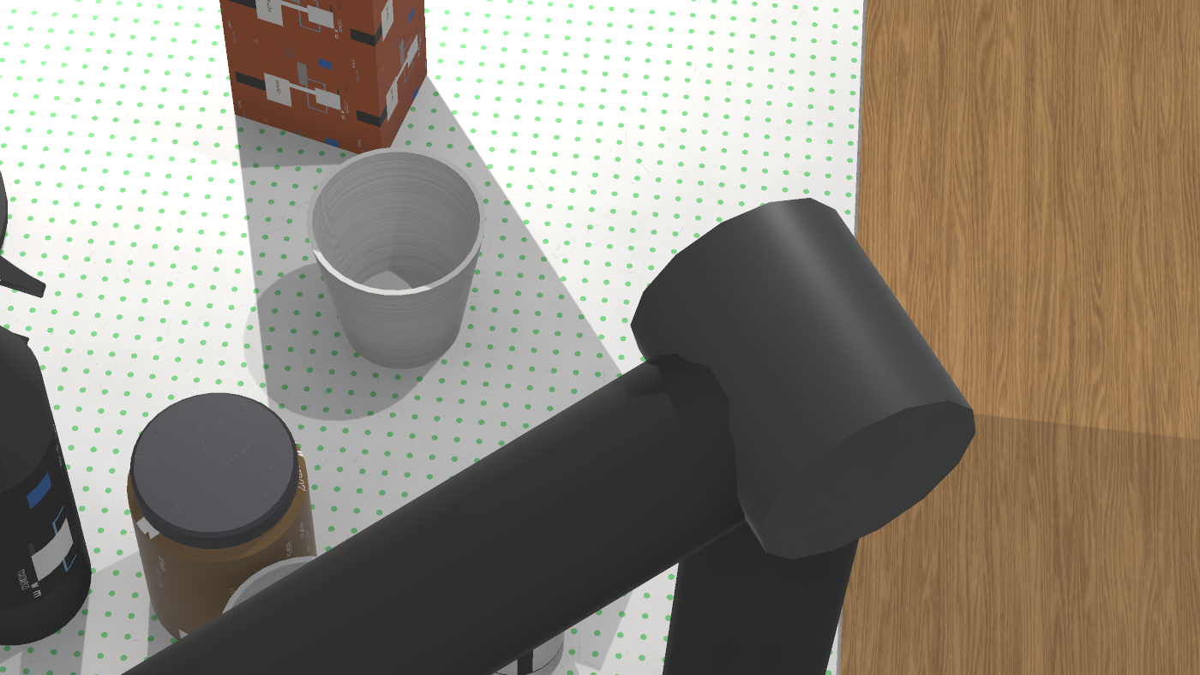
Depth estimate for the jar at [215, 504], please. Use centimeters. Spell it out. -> one hundred thirty-nine centimetres
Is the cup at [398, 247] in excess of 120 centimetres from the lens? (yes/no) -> yes
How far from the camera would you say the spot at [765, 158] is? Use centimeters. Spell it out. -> one hundred sixty-six centimetres
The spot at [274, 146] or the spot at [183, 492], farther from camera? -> the spot at [274, 146]
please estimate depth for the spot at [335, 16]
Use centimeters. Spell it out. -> one hundred fifty-six centimetres
